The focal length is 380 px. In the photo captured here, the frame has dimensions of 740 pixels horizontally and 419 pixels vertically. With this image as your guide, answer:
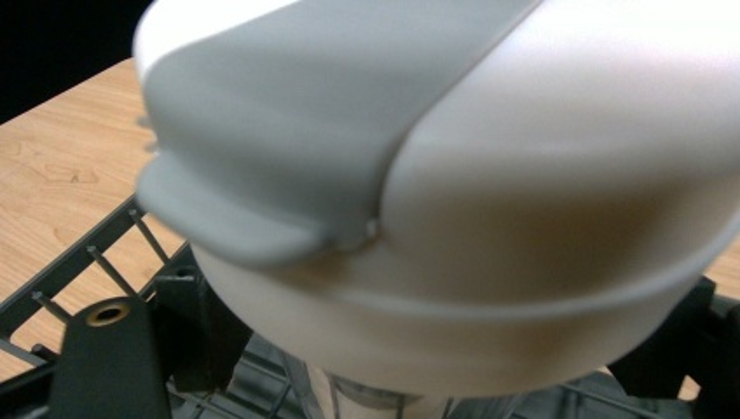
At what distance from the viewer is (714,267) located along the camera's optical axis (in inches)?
9.35

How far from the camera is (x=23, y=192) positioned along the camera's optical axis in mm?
307

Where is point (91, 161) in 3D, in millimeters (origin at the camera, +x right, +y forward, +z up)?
(-246, 333, 42)

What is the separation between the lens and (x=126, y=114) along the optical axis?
1.261 ft

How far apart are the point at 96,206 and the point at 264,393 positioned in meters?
0.214

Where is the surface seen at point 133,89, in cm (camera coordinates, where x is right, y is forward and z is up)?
(-26.2, 41.9, 13.3)

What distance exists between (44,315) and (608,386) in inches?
12.42

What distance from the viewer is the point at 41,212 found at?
0.291 m

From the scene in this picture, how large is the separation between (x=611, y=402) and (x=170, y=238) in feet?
0.912

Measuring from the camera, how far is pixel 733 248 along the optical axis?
0.248 meters

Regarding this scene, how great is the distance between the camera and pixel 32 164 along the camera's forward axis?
1.088 feet

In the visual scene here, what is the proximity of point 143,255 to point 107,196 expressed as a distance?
0.081m

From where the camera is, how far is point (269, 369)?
0.193 metres

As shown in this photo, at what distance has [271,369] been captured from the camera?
0.633 ft
